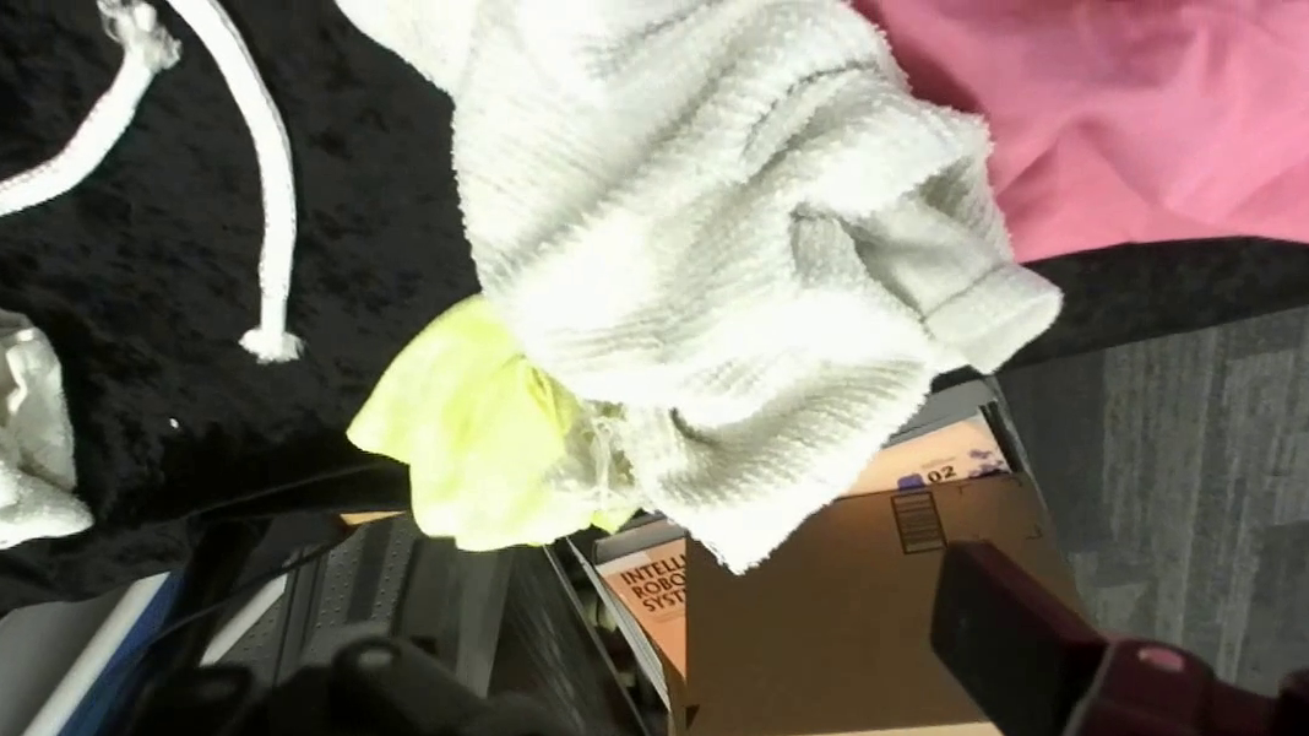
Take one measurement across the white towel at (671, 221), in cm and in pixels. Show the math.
Physical span ≈ 14.3 cm
Endpoints: (497, 306), (918, 101)
Apparent span = √((918 - 497)² + (306 - 101)²) = 468 px
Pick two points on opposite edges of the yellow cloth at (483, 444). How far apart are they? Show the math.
Physical span ≈ 11.5 cm
Endpoints: (406, 347), (557, 538)
Apparent span = √((557 - 406)² + (538 - 347)²) = 243 px
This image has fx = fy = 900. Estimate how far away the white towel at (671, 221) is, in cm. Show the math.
Distance from the camera = focal length × physical span / apparent span = 900 × 14.3 / 468 = 27.5 cm
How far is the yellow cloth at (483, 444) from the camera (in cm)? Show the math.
Distance from the camera = focal length × physical span / apparent span = 900 × 11.5 / 243 = 42.6 cm
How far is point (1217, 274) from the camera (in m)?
0.35
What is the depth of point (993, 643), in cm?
14.1
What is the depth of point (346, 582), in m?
1.46
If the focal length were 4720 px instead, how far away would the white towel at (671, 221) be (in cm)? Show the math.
Distance from the camera = focal length × physical span / apparent span = 4720 × 14.3 / 468 = 144.2 cm
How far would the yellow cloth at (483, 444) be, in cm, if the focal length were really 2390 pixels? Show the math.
Distance from the camera = focal length × physical span / apparent span = 2390 × 11.5 / 243 = 113.1 cm
